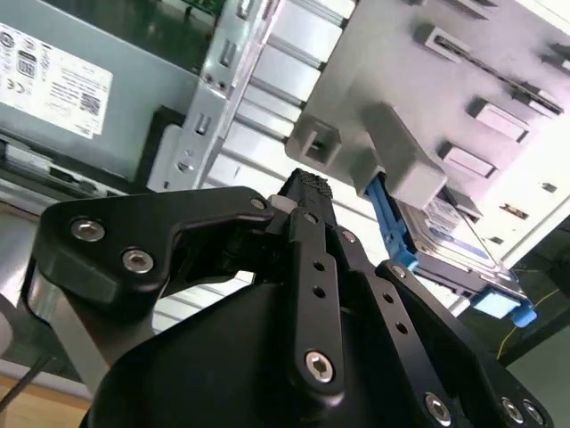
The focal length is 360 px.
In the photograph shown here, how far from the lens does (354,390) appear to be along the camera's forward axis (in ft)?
0.227

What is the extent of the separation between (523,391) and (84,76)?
0.733 feet

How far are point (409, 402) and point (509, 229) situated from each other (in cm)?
42.5

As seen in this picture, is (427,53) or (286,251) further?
(427,53)

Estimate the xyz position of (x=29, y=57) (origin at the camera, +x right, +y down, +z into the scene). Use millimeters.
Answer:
(-131, -80, 180)

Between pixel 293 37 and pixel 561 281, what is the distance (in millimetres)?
1557

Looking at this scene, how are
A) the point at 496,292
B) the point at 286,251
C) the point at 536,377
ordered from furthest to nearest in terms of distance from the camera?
the point at 536,377 > the point at 496,292 > the point at 286,251

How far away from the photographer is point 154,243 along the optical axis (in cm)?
7.7

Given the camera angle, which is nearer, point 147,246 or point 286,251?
point 147,246

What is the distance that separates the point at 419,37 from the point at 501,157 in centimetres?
15.0

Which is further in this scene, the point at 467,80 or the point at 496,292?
the point at 467,80

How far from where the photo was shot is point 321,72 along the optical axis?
32.6 cm

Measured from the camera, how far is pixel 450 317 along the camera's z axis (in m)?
0.103

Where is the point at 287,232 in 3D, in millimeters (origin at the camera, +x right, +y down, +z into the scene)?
(1, 6, 112)

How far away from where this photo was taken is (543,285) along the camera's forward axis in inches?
58.23

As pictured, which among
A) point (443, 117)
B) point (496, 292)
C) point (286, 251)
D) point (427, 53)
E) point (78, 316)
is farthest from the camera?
point (443, 117)

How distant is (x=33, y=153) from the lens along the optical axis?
0.200 meters

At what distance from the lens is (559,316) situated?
1566mm

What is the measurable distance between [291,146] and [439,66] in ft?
0.504

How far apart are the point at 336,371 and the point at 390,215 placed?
235 mm

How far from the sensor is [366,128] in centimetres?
34.7

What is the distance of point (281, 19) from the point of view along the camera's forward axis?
305 mm

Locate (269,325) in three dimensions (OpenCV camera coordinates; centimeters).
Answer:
(-0.3, 2.5, 7.8)
